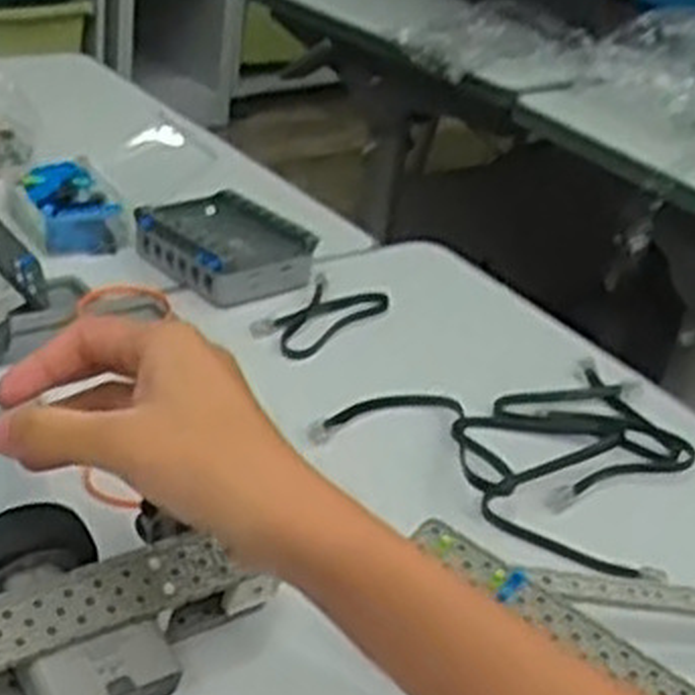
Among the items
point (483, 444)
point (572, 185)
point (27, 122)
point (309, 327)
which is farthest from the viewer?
point (572, 185)

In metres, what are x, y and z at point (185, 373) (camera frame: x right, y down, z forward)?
(-0.057, 0.009, 0.416)

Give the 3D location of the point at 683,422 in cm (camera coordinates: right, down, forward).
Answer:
(18.9, 4.3, 69.8)

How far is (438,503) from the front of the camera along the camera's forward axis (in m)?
0.62

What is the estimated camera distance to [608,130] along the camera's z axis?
45.22 inches

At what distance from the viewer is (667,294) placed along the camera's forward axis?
3.734ft

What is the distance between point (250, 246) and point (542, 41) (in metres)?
0.59

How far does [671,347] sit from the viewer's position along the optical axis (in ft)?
3.85

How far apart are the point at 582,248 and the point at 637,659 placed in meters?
0.76

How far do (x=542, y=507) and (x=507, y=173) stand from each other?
70.9cm

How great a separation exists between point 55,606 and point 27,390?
0.08 metres

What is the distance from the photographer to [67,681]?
1.427ft

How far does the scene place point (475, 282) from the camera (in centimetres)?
81.1

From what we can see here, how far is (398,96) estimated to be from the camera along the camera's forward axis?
4.475 ft

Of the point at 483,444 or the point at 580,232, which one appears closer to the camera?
the point at 483,444

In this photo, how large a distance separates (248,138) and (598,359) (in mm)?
2149

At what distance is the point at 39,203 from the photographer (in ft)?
2.57

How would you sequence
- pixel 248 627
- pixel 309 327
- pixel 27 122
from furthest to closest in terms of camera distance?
pixel 27 122
pixel 309 327
pixel 248 627

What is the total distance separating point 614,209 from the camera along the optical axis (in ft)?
3.65

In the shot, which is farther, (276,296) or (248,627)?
(276,296)

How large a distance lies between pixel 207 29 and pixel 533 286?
1.58 m

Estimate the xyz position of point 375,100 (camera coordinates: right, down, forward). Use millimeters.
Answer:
(30, -277, 1386)

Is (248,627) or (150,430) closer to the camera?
(150,430)
